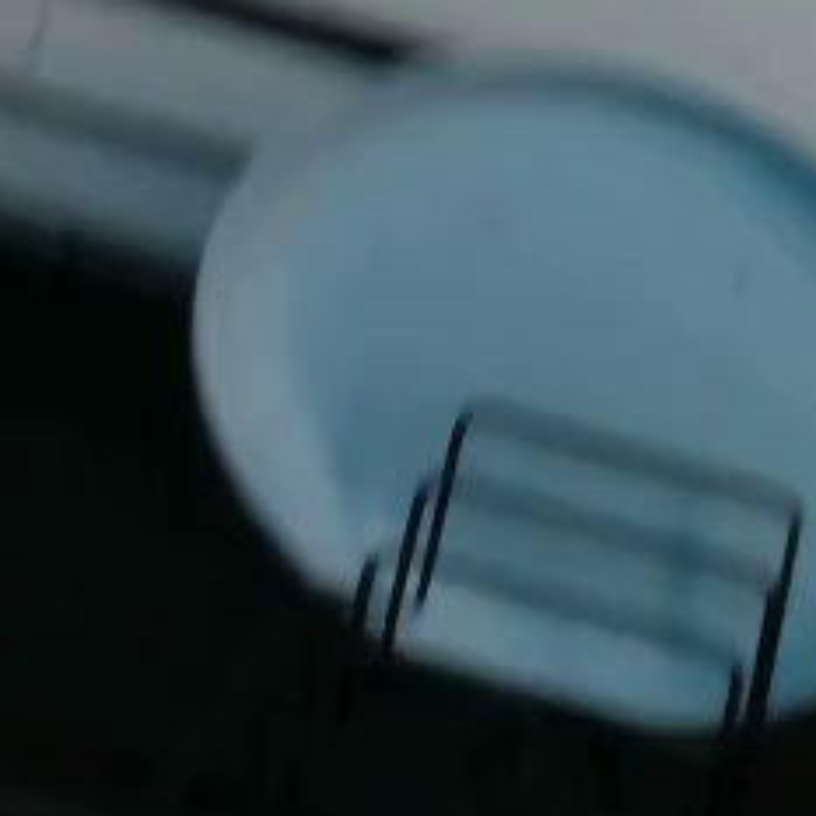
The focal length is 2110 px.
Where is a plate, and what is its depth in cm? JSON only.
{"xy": [698, 358], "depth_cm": 53.0}
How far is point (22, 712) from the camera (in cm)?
48.6
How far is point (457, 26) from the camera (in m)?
0.552
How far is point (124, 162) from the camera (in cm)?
60.6
